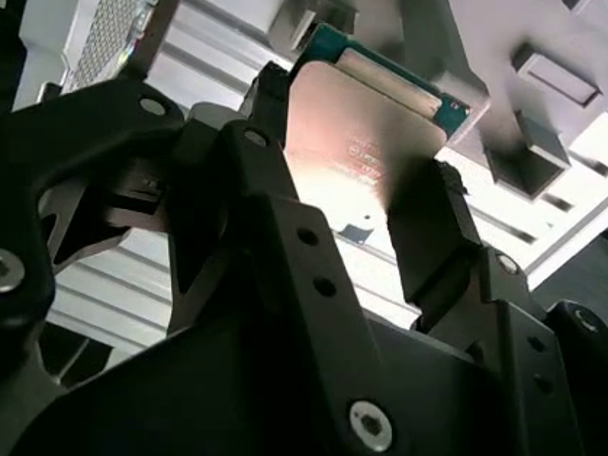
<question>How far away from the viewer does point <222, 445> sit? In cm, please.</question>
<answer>Roughly 6.3 cm from the viewpoint.</answer>
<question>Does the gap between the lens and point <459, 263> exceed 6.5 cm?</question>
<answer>Yes</answer>
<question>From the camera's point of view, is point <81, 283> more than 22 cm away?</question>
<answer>Yes</answer>
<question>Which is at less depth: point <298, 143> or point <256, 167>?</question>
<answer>Going with point <256, 167>.</answer>
